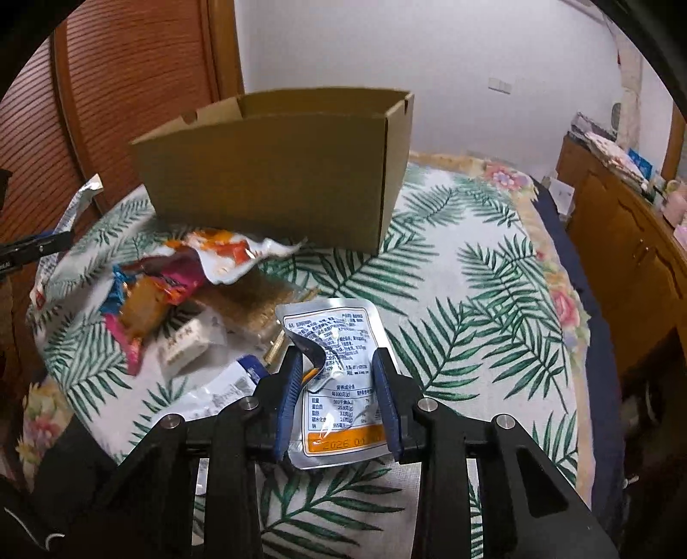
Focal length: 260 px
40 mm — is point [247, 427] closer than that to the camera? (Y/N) N
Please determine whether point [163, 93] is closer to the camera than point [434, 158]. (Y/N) Y
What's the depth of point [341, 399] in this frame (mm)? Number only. 105
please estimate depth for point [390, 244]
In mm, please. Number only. 250
